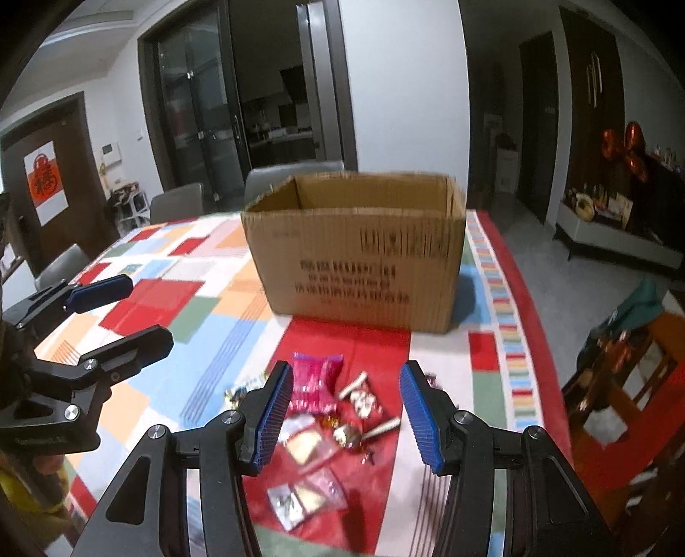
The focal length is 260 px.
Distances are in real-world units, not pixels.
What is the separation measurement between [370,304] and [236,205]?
70.64 inches

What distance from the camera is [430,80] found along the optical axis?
2.958 ft

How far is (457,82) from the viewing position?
87.0 centimetres

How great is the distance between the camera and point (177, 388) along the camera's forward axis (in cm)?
26.7

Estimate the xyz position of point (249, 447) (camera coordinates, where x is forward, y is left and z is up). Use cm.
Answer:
(6.6, 2.9, -4.6)

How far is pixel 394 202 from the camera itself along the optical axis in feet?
1.142

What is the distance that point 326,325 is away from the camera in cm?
33.2

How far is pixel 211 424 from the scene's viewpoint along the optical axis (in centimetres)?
6.9

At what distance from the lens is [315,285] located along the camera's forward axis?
11.64 inches

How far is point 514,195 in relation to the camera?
2.750 metres

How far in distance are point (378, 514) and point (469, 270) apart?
362 millimetres

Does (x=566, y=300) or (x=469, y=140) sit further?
(x=566, y=300)

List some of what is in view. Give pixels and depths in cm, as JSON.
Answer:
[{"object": "cardboard box", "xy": [355, 253], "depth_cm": 25.2}, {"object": "table", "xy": [180, 300], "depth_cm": 41.2}]

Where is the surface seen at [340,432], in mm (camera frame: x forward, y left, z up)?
(206, 5, -118)

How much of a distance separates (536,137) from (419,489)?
3.283 meters

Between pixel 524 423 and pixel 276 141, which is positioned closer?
pixel 524 423

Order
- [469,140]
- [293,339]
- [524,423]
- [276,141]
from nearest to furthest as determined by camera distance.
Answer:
[524,423] → [293,339] → [469,140] → [276,141]

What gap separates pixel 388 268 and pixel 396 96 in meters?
1.218
